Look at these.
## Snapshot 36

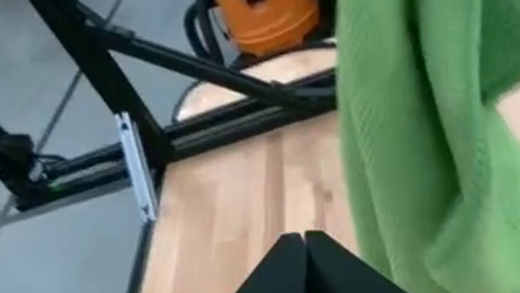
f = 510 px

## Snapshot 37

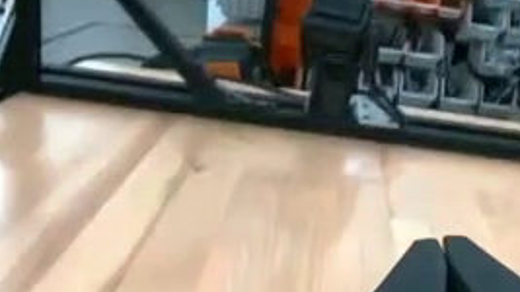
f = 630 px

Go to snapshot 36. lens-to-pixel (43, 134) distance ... 2.9 m
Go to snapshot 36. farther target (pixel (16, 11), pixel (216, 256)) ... pixel (16, 11)
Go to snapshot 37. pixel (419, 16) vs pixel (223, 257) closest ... pixel (223, 257)
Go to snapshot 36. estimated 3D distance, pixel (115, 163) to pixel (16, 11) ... 4.8 m
